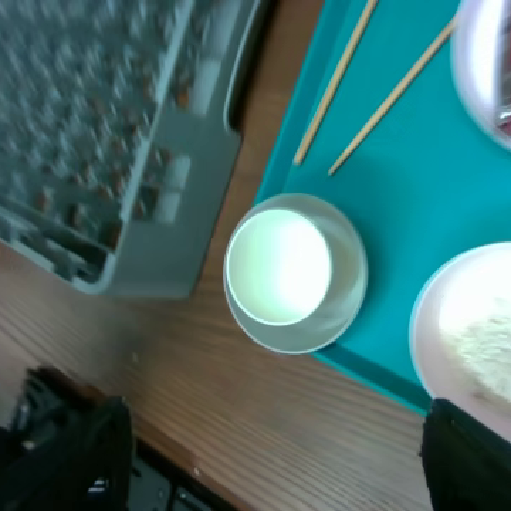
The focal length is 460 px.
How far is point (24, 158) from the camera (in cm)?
55.9
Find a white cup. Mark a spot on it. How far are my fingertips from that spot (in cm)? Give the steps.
Where the fingertips would meet: at (274, 422), depth ≈ 9.5 cm
White cup: at (277, 253), depth ≈ 31.0 cm
Forward = object depth − fingertip depth = 31.0 − 9.5 = 21.5 cm
Right of the fingertips ≈ 0.1 cm
Down from the fingertips ≈ -3.5 cm
Distance = √(forward² + right² + down²) = √(21.5² + 0.1² + (-3.5)²) = 21.8 cm
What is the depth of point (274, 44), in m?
0.422
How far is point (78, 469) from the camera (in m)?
0.071
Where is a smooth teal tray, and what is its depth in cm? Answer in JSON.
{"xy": [439, 193], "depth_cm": 34.3}
